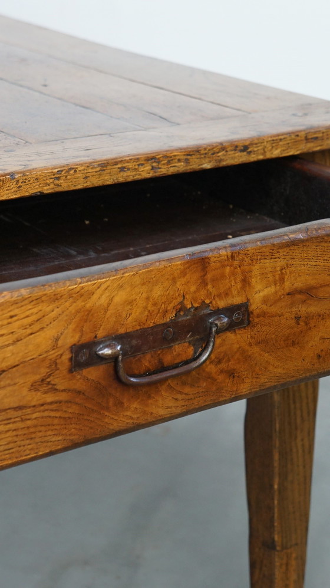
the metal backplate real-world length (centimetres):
15
